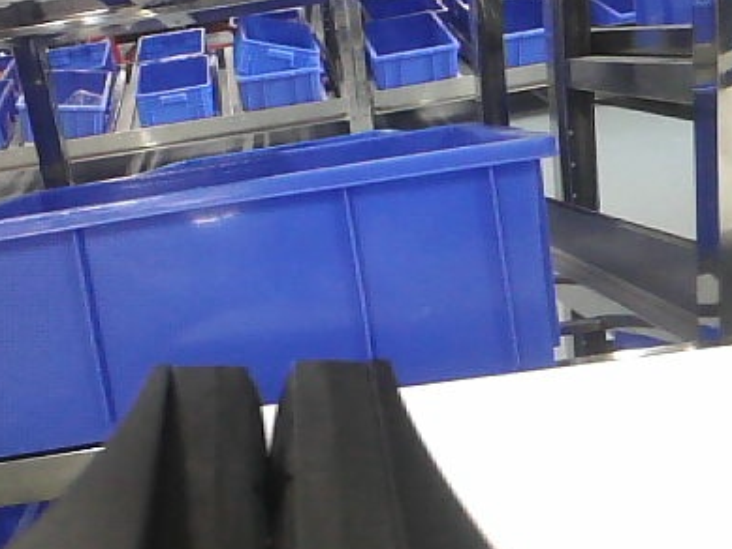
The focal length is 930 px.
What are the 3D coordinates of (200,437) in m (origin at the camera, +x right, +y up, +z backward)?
(-0.018, -0.018, -0.101)

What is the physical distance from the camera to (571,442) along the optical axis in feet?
1.674

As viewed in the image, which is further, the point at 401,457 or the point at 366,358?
the point at 366,358

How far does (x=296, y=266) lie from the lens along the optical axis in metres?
0.633

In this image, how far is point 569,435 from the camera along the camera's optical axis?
20.32 inches

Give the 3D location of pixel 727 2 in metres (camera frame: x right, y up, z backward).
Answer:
(0.224, 0.170, -0.600)

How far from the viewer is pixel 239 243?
62.7 centimetres

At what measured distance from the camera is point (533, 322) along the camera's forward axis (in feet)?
2.159

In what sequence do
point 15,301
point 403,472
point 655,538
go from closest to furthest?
point 403,472
point 655,538
point 15,301

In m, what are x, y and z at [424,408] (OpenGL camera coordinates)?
(0.032, -0.077, -0.551)

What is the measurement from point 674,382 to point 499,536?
16.6cm

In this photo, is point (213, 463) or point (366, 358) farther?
point (366, 358)

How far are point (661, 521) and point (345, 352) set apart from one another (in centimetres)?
25.6

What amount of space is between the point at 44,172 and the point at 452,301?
830 millimetres

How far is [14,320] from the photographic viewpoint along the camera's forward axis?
24.68 inches

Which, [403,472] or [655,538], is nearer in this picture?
[403,472]

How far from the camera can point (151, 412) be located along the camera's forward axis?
103 mm

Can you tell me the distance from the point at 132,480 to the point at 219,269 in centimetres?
54.6

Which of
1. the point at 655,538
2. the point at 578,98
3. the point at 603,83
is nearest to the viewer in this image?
the point at 655,538

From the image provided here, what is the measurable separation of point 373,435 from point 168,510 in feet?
0.074

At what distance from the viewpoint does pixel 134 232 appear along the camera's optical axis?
618 mm

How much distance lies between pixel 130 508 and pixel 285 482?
0.052 ft

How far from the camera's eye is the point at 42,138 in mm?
1262
